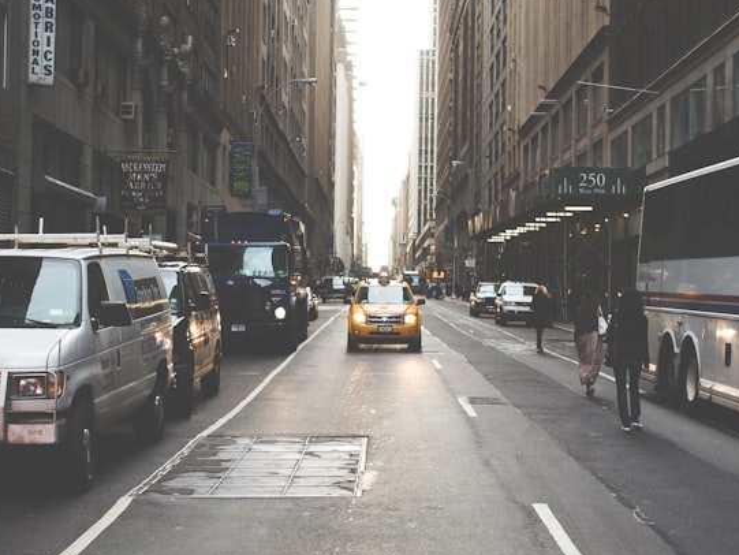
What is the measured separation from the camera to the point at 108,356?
1045 cm

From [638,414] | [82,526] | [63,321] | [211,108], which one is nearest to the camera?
[82,526]

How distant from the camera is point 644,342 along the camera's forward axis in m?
14.1

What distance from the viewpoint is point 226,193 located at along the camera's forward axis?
58302 millimetres

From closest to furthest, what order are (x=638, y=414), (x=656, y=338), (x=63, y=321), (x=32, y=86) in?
(x=63, y=321)
(x=638, y=414)
(x=656, y=338)
(x=32, y=86)

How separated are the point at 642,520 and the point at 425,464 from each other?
3060 mm

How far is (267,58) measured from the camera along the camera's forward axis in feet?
252

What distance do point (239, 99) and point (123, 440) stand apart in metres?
51.7

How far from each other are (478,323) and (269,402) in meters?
33.7

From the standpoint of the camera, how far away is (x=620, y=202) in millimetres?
45768

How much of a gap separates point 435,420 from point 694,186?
5814 millimetres

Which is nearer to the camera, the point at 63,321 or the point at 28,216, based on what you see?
the point at 63,321

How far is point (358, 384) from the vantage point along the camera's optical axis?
19665 mm

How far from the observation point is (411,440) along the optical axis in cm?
1284

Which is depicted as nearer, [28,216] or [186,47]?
[28,216]

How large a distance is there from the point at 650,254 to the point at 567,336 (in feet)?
67.0

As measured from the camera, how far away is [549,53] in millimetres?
66346

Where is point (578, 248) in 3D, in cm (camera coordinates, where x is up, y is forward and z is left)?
(161, 5805, -1146)

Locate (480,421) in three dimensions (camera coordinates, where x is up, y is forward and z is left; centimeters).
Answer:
(-199, 1462, -153)

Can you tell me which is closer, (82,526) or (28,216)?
(82,526)

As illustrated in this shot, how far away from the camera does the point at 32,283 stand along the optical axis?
10.2 metres

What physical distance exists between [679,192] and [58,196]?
57.3 feet

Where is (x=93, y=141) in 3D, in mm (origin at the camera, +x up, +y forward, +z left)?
(4041, 31839, 8206)
